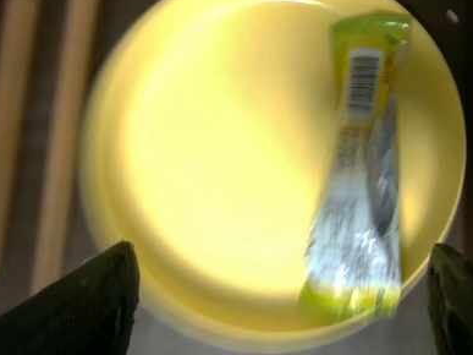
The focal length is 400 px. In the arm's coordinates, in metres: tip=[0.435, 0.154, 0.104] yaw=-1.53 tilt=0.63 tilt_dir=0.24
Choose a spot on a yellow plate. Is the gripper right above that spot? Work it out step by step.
Yellow plate: pixel (209, 130)
Where the gripper would land: (305, 245)
Gap right in the image ≈ -0.052 m
Gap up in the image ≈ 0.057 m
Image right, in the arm's axes = (cos(yaw), sin(yaw)) = (cos(-1.53), sin(-1.53)) = (0.041, -0.999)
Image up, in the arm's axes = (-sin(yaw), cos(yaw)) = (0.999, 0.041)
Move = gap right · image right + gap up · image up = -0.052 · (0.041, -0.999) + 0.057 · (0.999, 0.041) = (0.055, 0.054) m
Target = tip + move = (0.435, 0.154) + (0.055, 0.054) = (0.490, 0.208) m
Length of the move = √(0.055² + 0.054²) = 0.077 m
Lined up (within 0.02 m)? 0.077 ≥ 0.02, so no
